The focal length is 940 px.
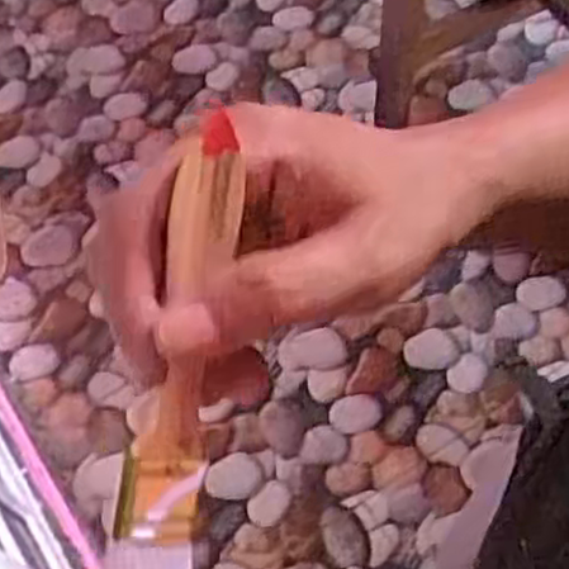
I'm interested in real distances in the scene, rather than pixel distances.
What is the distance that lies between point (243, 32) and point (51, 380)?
861mm

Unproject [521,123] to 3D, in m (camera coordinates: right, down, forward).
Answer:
(0.092, -0.063, 0.365)

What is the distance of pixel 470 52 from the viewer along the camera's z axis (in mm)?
1942

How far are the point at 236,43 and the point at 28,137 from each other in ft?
1.54

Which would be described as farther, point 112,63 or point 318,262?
point 112,63

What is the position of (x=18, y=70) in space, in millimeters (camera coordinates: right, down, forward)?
(-563, -453, 2056)

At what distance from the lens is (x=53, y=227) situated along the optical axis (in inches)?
71.86

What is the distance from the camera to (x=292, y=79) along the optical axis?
196.2cm

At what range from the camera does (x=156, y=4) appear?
2.10 metres

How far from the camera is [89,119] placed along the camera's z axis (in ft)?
6.45

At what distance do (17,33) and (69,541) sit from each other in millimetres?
1216

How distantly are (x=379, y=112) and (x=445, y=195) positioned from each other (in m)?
1.68

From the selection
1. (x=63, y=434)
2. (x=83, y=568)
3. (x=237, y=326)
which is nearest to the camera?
(x=237, y=326)

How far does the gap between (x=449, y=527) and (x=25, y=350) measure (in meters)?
0.81

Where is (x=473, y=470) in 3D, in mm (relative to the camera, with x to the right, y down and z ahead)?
(319, 314, 1555)

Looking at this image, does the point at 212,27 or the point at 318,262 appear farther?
the point at 212,27

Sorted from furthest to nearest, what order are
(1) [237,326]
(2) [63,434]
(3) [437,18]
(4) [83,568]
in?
(3) [437,18] > (2) [63,434] > (4) [83,568] > (1) [237,326]

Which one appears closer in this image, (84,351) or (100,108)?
(84,351)

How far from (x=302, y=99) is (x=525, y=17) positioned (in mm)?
488

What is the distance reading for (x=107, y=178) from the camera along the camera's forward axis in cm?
190.7

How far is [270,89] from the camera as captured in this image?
1.96 metres

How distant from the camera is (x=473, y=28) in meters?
1.92

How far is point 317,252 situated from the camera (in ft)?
0.85
